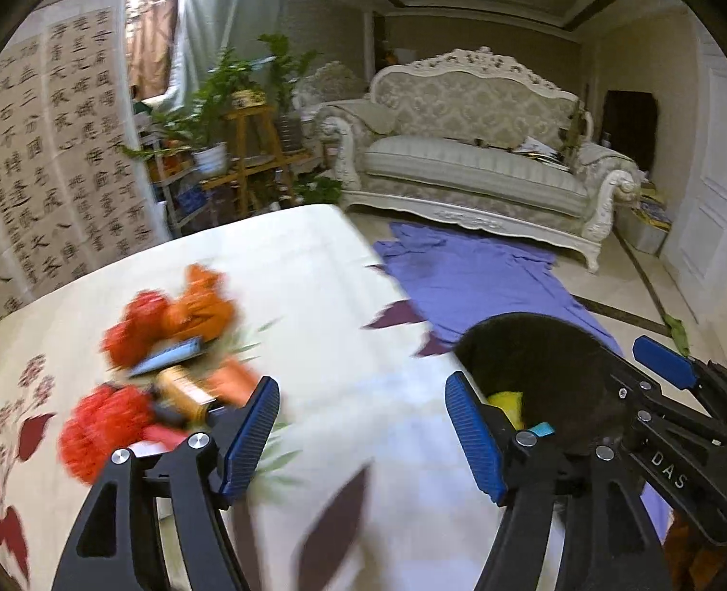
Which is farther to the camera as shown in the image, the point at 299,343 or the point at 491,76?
the point at 491,76

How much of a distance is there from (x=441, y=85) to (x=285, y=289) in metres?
2.11

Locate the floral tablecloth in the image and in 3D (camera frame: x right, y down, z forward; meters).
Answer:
(334, 320), at (-0.023, 0.020, 0.232)

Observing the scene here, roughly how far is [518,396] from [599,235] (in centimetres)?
143.4

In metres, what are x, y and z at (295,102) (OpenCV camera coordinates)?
(-0.671, -1.944, 2.445)

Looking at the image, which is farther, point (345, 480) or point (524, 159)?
point (524, 159)

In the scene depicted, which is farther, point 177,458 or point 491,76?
point 491,76

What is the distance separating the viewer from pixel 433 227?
164.5 cm

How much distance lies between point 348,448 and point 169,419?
11.9 centimetres

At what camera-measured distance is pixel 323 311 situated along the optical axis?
24.0cm

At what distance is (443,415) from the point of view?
0.17m

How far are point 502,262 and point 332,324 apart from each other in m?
1.37

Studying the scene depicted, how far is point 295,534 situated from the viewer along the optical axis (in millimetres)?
112

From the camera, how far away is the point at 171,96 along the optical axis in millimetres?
910

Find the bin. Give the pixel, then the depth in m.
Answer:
[540,358], 0.340 m

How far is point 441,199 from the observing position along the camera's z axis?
1504 millimetres

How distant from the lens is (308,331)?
22.3 cm

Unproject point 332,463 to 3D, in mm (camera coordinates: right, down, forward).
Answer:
(-17, 94, 145)

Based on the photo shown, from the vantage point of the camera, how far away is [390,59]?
12.552 feet
